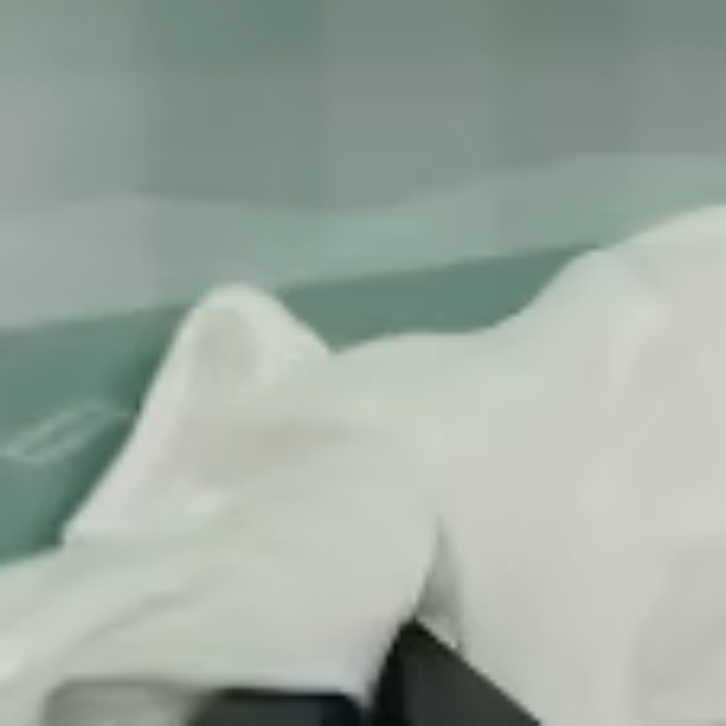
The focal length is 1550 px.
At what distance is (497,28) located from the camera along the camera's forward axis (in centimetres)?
31.1

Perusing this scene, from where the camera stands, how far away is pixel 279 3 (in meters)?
0.284

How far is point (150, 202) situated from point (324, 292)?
0.131 feet

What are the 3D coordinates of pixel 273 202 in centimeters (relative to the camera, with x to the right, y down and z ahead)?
(-1.7, -3.0, 28.8)

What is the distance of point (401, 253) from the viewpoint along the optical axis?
1.000 feet

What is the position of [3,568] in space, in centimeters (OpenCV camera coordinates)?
(-6.2, 3.5, 26.5)

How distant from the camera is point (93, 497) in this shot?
270mm

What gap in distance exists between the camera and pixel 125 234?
0.273 m

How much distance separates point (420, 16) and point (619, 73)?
0.171 ft

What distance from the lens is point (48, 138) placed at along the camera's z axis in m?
0.264

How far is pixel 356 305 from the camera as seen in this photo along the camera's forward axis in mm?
301

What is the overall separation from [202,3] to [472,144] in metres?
0.064

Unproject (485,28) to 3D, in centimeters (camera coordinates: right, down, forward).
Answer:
(2.4, -6.6, 31.0)

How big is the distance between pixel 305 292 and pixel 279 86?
38 millimetres

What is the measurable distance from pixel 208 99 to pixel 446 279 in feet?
0.205

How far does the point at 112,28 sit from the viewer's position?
0.878ft

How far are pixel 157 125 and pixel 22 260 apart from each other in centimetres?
3.4

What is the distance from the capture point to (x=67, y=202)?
0.874 ft
